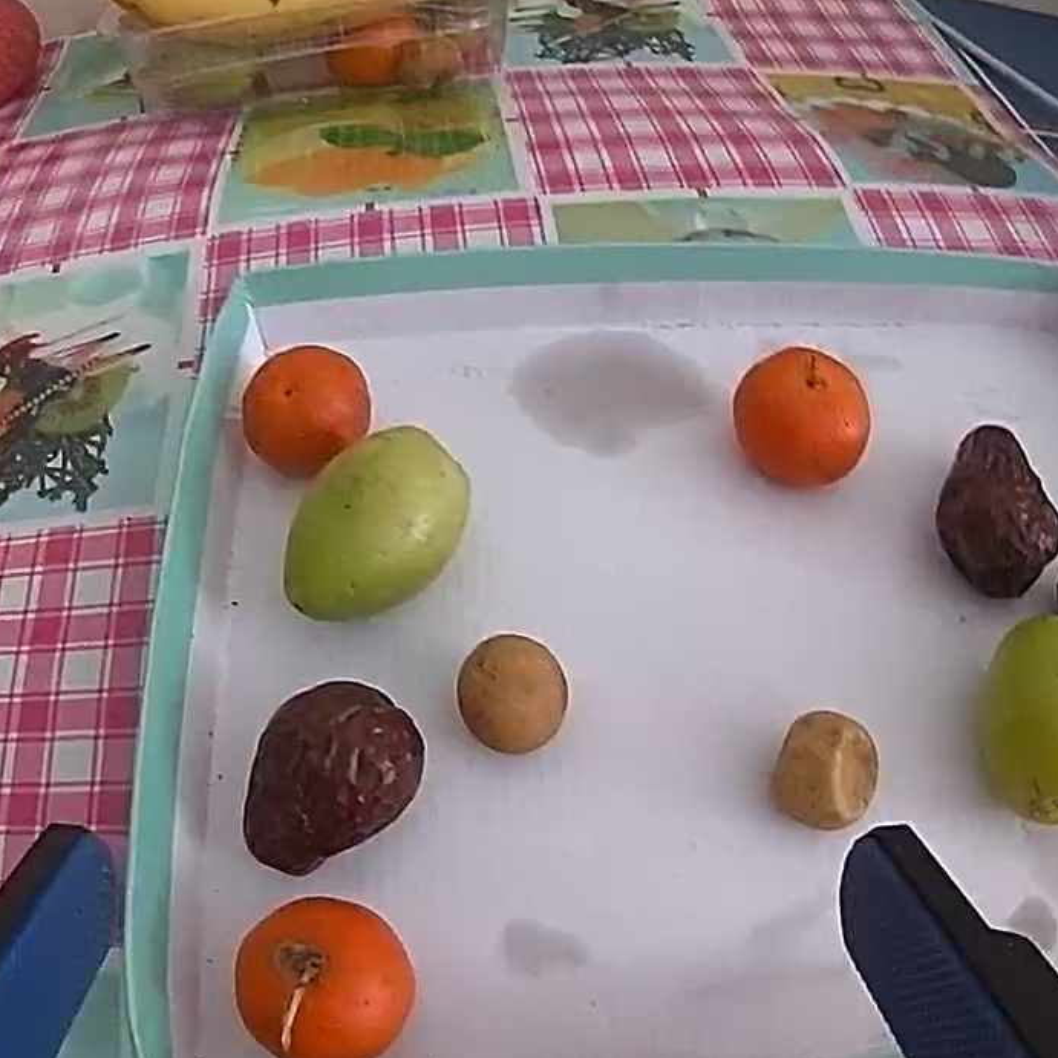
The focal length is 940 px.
what is distance of the tangerine seen at (x=795, y=403) to the camera
Approx. 235 mm
Planning a pinch grasp on the small tan round fruit seen at (x=515, y=694): how wide is it?
Approx. 24 mm
